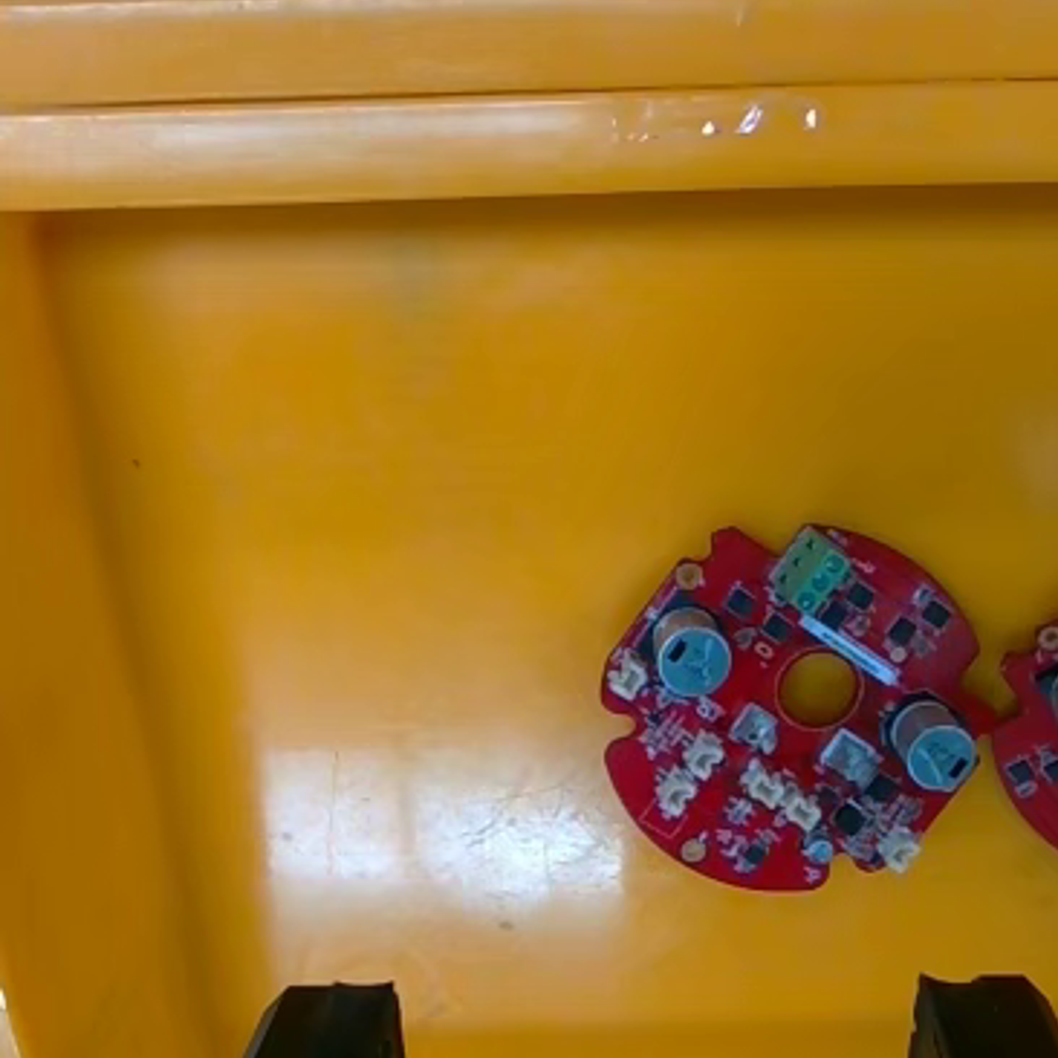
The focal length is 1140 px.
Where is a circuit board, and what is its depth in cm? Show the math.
Location: (729, 781)
Opposite edges: (691, 865), (895, 553)
Size in the image = √((895 − 691)² + (865 − 553)²) = 373 px
True size ≈ 9.1 cm
Depth = focal length × true size ÷ size in the image = 1140 × 9.1 ÷ 373 = 27.8 cm
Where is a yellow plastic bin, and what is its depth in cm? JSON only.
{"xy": [1004, 93], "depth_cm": 17.2}
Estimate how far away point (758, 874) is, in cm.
27.8
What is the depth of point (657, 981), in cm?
30.7
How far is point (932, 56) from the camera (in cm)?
17.0
